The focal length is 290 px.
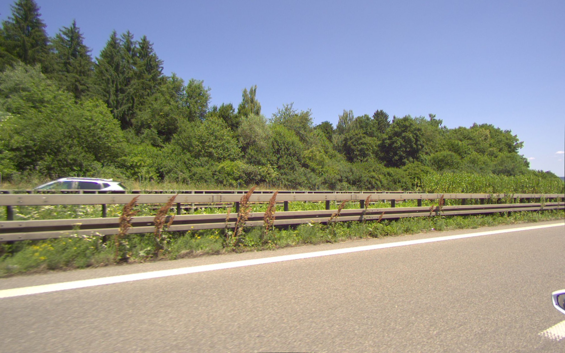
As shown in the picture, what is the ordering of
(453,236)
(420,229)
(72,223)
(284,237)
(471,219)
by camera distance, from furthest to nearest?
(471,219), (420,229), (453,236), (284,237), (72,223)

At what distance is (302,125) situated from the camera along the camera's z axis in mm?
51676

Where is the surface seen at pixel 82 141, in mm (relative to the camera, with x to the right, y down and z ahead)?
(-20379, -3560, 29154)

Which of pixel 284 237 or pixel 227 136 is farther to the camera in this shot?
pixel 227 136

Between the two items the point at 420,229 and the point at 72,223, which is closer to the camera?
the point at 72,223

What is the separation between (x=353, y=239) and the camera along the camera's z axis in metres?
7.22

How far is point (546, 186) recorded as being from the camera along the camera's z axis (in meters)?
15.1

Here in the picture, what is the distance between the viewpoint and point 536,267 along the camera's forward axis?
510cm

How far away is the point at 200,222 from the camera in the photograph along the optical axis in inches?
237

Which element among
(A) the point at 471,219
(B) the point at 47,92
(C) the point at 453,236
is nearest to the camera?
(C) the point at 453,236

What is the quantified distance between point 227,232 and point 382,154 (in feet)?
215

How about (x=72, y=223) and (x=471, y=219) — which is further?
(x=471, y=219)

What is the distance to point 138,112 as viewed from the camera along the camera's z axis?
47.3 m

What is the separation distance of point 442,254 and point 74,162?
32367 mm

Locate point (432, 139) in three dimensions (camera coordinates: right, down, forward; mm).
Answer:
(34283, -8809, 67286)

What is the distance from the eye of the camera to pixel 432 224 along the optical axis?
9.31 meters

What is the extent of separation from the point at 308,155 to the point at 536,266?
37124mm

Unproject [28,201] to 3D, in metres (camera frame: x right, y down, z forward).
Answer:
(-4.30, 0.36, 4.87)

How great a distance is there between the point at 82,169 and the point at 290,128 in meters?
30.5

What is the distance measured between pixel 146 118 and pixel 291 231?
45.1 metres

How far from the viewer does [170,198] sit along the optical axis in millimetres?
5976

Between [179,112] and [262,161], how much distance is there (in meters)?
15.3

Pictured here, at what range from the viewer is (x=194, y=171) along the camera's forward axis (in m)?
34.7
